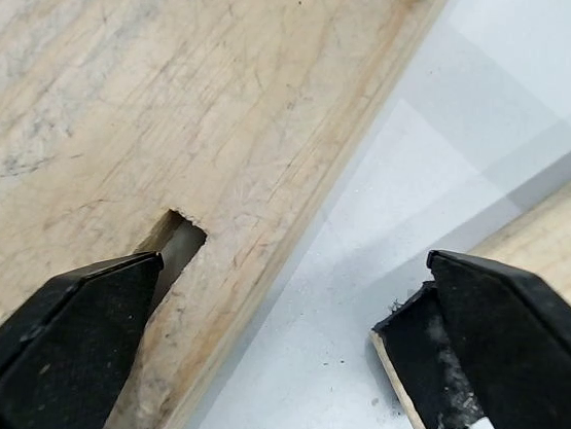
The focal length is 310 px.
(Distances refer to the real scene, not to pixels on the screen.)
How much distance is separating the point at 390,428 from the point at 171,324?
78 mm

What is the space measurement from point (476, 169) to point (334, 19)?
77 millimetres

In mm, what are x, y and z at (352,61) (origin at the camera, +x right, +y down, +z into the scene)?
(24, -53, 114)

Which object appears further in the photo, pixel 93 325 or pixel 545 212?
pixel 545 212

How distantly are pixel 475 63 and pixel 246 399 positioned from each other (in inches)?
6.21

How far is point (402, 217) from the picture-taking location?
0.116 m

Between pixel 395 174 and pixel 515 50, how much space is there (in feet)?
0.256

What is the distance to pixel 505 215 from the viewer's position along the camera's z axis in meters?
0.116

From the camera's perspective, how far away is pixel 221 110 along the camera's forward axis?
109mm

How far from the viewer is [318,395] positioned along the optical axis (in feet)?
0.322

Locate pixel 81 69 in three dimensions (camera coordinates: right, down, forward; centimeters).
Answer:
(-7.2, -5.1, 11.8)

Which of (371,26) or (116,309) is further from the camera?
(371,26)

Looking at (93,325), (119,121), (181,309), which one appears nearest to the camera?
(93,325)

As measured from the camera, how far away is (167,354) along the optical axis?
8.7cm

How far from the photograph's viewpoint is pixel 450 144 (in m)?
0.124

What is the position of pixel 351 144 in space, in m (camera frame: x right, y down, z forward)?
(0.023, -0.024, 0.110)

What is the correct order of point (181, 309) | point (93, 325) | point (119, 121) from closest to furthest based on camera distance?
point (93, 325) → point (181, 309) → point (119, 121)

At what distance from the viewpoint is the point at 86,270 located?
0.247 feet

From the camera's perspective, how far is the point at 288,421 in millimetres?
96

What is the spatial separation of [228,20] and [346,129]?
61mm

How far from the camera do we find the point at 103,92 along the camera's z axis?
0.115 metres

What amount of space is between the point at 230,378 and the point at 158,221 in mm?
56

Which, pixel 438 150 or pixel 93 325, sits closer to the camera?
pixel 93 325
